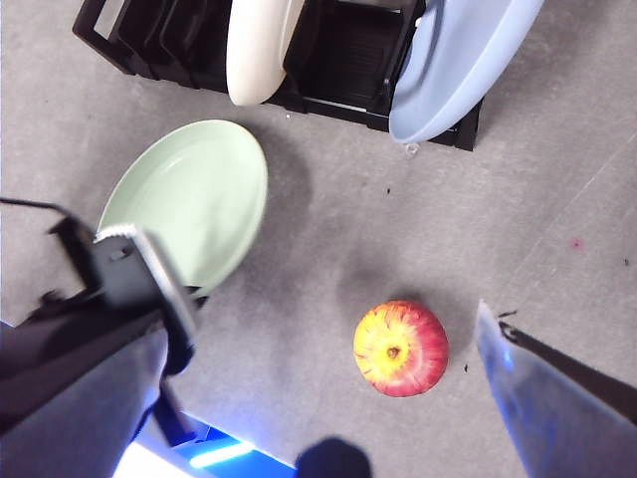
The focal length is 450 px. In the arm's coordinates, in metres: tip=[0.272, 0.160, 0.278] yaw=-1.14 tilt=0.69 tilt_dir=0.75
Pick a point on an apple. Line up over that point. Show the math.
Apple: pixel (400, 349)
Going straight down, the gripper lands at: (394, 348)
Offset right in the picture ≈ 0.004 m
Offset up in the picture ≈ 0.000 m
Picture right, in the arm's axes = (cos(yaw), sin(yaw)) = (cos(-1.14), sin(-1.14)) = (0.418, -0.909)
Picture up, in the arm's axes = (-sin(yaw), cos(yaw)) = (0.909, 0.418)
Move = offset right * picture right + offset up * picture up = 0.004 * (0.418, -0.909) + 0.000 * (0.909, 0.418) = (0.002, -0.004) m
Target = tip + move = (0.272, 0.160) + (0.002, -0.004) = (0.274, 0.156) m
Length of the move = sqrt(0.002^2 + (-0.004)^2) = 0.004 m
Lined up already (within 0.02 m)? 0.004 < 0.02, so yes
